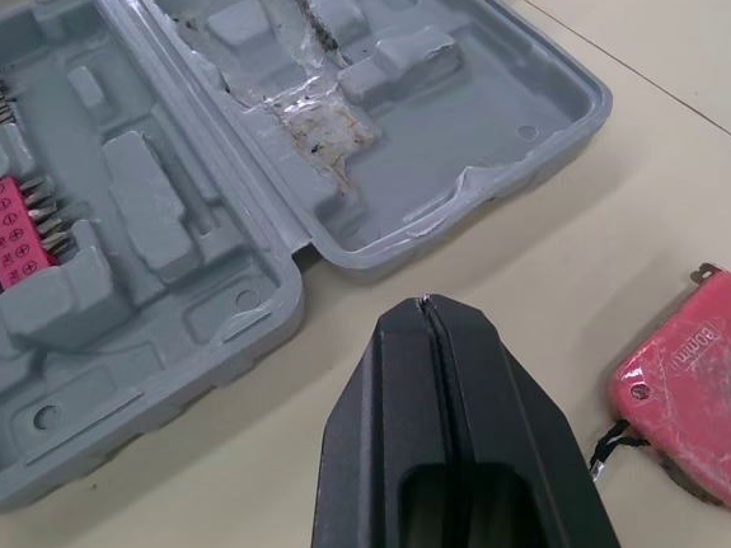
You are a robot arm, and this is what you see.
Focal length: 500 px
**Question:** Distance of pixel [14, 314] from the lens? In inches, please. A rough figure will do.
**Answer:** 7 inches

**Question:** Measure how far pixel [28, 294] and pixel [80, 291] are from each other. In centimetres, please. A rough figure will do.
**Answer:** 2 centimetres

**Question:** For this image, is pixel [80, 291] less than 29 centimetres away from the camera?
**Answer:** yes

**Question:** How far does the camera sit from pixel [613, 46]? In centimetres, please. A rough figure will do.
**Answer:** 26 centimetres

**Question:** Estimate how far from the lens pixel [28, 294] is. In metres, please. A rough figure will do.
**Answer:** 0.17 metres

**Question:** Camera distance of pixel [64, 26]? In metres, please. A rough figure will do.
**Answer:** 0.24 metres

